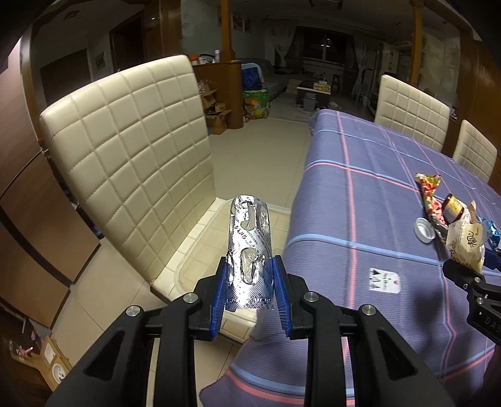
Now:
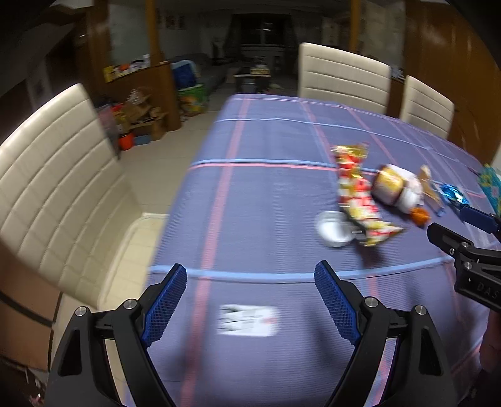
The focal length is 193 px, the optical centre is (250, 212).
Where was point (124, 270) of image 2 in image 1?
[192, 247]
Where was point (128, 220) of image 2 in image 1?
[203, 200]
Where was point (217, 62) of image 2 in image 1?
[278, 70]
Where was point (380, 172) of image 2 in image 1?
[449, 198]
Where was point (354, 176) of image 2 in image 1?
[432, 197]
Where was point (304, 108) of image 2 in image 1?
[385, 135]
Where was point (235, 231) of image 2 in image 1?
[366, 218]
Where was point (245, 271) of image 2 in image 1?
[377, 247]
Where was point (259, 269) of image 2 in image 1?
[385, 247]
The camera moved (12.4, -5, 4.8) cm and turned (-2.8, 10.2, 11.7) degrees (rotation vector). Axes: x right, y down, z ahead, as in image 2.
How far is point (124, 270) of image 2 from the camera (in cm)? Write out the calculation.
Same point in image 1: (192, 247)
Lens distortion: too large to triangulate
Estimated depth: about 43.9 cm
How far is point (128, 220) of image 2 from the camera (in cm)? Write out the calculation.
Same point in image 1: (203, 200)
Lens distortion: too large to triangulate
Estimated depth: about 53.1 cm
